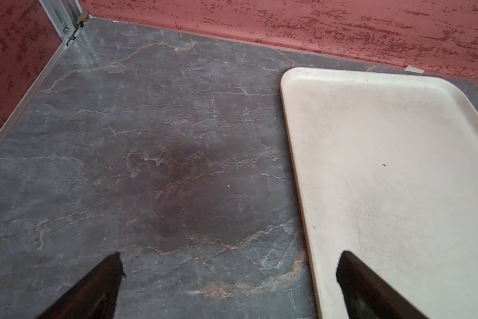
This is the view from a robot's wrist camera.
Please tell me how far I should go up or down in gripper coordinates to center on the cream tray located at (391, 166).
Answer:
5.1 centimetres down
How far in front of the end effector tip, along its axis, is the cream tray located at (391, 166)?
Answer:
roughly 15.0 centimetres
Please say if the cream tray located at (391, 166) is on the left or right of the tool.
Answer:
right
